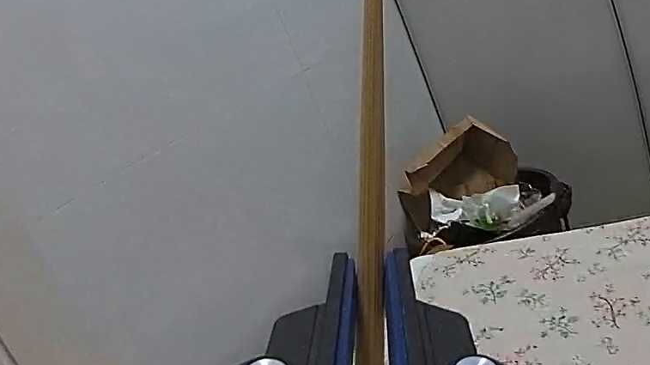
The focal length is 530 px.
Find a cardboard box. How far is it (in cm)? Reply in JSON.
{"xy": [473, 161], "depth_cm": 93.5}
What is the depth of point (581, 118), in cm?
94.6
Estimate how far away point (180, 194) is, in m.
0.537
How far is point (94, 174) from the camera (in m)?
0.455
